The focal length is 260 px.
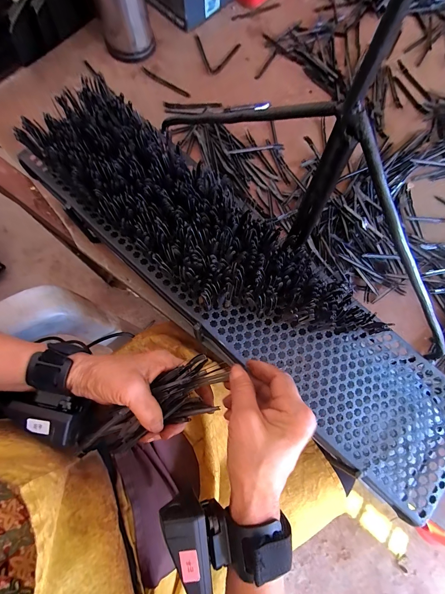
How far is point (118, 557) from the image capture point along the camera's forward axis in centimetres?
20.7

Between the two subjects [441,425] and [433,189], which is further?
[433,189]

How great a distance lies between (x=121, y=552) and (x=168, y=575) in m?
0.086

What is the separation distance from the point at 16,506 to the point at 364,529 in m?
0.960

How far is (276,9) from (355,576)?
1.413m

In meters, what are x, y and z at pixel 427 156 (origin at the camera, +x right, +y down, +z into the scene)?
(0.351, -0.225, 0.466)

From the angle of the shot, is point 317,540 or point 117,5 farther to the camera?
point 317,540

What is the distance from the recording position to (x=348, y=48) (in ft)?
1.783

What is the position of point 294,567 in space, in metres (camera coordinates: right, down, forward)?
(0.216, 0.803, 0.644)

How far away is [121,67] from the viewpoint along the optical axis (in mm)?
530

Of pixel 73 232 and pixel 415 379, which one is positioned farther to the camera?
pixel 73 232

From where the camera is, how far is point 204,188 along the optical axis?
0.310 m

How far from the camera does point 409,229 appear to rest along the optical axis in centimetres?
41.6

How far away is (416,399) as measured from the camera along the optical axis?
26.1cm

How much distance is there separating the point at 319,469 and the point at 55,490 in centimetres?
33.4

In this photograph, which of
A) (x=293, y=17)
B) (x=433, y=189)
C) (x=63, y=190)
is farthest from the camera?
(x=293, y=17)

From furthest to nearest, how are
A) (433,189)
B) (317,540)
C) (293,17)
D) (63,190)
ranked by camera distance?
(317,540)
(293,17)
(433,189)
(63,190)

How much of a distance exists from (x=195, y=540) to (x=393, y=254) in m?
0.420

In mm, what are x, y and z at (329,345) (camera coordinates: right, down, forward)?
(120, 59, 278)

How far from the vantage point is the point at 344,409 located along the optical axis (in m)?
0.256

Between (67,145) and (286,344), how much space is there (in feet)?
1.034

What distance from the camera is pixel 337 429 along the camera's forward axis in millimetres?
248

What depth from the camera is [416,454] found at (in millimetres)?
238
